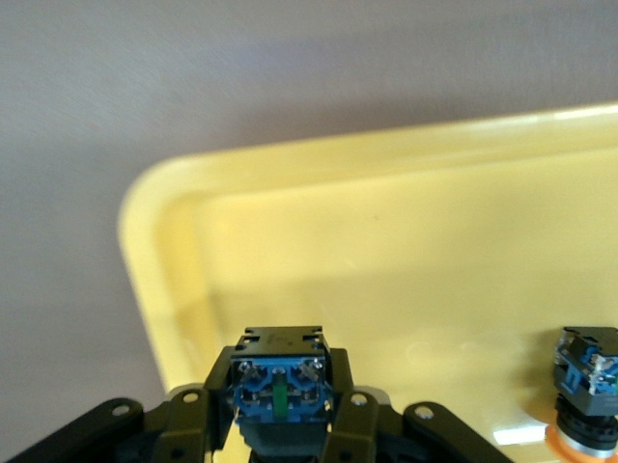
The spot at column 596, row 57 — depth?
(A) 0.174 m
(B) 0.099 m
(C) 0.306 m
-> A
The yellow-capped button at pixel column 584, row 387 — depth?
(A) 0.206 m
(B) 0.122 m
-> A
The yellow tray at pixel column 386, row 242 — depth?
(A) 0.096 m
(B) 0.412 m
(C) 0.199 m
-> C
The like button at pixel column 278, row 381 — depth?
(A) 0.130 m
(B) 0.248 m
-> A
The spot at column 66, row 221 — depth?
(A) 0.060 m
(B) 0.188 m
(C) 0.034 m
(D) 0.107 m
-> B
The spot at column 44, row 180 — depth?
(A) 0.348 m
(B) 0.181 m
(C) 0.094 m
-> B
